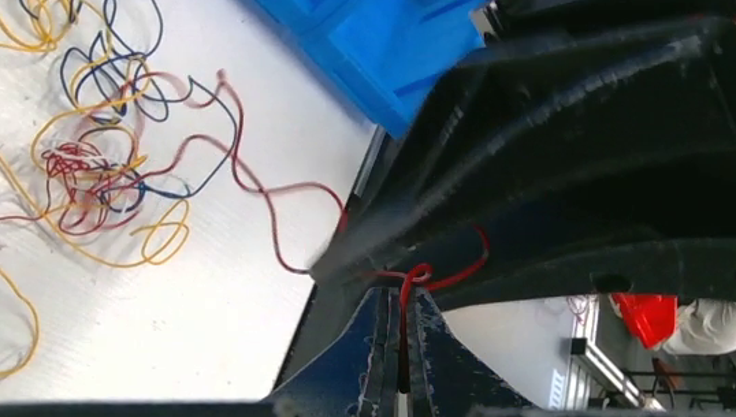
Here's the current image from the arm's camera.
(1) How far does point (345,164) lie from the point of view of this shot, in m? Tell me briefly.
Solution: Roughly 0.621m.
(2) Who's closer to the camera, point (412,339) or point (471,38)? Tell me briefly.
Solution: It looks like point (412,339) is nearer.
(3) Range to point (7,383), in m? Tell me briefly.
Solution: 0.373m or so.
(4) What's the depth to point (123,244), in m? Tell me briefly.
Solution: Depth: 0.441m.
